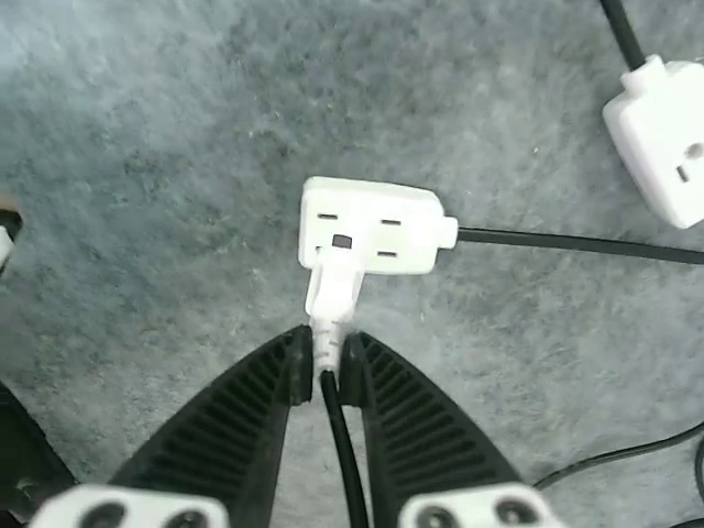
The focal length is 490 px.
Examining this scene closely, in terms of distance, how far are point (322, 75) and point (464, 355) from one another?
129mm

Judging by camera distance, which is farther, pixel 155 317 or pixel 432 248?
pixel 155 317

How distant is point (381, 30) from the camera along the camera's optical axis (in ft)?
0.53

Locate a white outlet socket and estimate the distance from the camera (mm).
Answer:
[367, 224], 171 mm

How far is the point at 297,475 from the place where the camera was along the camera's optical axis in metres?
0.25

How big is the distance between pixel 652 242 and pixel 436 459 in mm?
153

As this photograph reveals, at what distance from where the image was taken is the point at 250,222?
19.1cm

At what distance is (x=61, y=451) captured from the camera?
24.3cm

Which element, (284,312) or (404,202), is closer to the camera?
(404,202)

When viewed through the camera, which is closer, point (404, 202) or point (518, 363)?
point (404, 202)

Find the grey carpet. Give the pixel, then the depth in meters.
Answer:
(143, 122), 0.175 meters

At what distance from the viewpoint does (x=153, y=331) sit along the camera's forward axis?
0.21 meters

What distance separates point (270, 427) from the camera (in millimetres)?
96

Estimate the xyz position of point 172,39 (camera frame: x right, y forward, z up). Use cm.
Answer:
(-6.3, 16.4, 7.4)

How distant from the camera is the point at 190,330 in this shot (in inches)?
8.37

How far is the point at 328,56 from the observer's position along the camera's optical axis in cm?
16.6

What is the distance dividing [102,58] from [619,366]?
0.24 metres

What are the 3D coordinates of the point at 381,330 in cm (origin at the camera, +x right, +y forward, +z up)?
(0.8, 21.3, -2.8)

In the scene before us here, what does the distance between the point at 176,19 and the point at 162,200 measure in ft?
0.21
